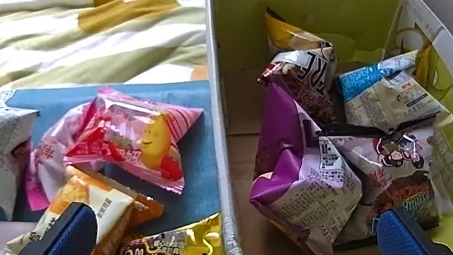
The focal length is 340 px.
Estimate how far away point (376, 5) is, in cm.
37.5
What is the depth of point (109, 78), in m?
0.609
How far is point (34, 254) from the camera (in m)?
0.073
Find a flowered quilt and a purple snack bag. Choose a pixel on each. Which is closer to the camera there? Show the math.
Flowered quilt: pixel (22, 8), depth ≈ 75.2 cm
Purple snack bag: pixel (304, 187), depth ≈ 21.0 cm
Compare the depths: 21.0 < 75.2
Closer to the camera: purple snack bag
